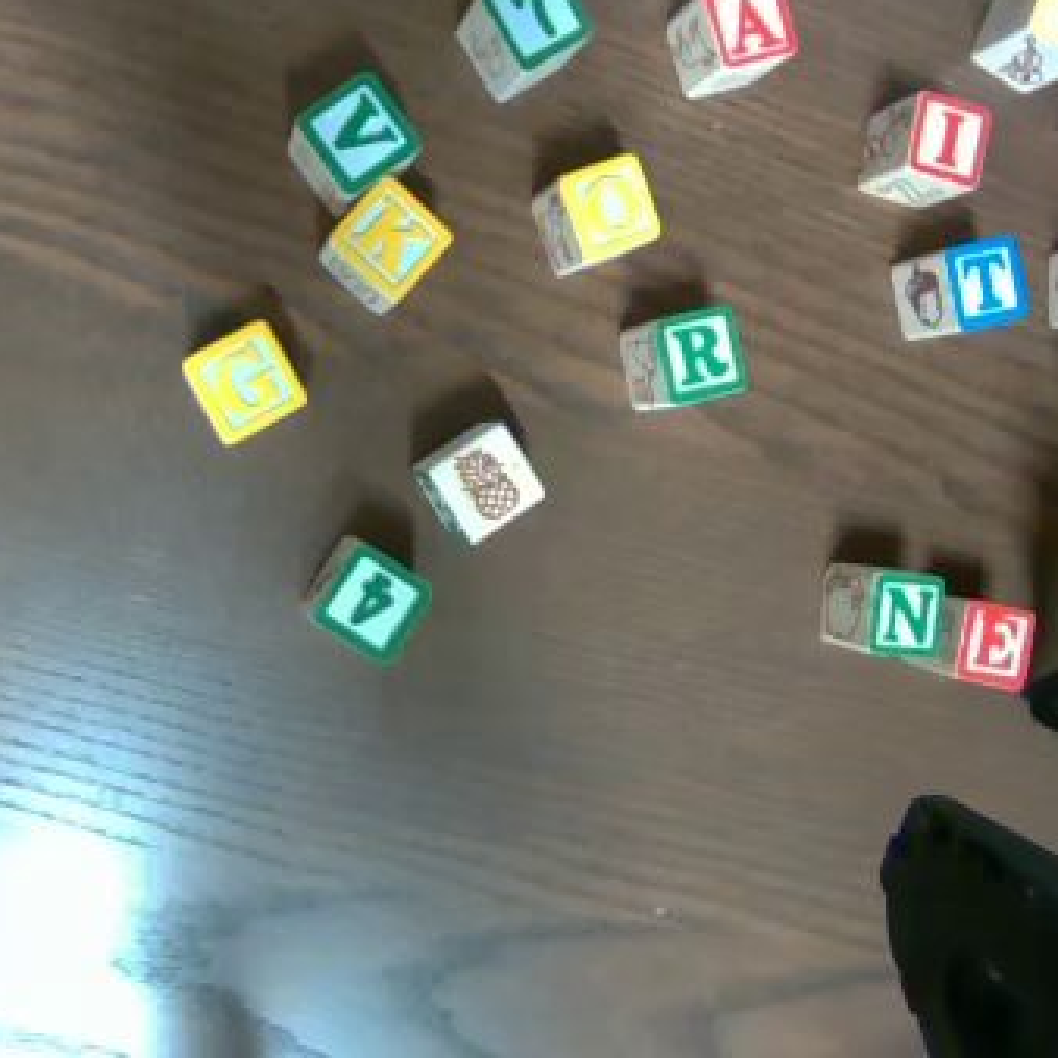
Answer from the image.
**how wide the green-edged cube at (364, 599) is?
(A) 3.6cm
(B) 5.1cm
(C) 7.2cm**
(A) 3.6cm

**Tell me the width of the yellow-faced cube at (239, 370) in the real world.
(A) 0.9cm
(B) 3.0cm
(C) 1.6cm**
(B) 3.0cm

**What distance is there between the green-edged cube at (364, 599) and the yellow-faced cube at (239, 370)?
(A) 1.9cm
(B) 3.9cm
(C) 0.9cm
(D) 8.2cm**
(D) 8.2cm

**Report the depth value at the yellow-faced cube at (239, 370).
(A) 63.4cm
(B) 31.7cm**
(B) 31.7cm

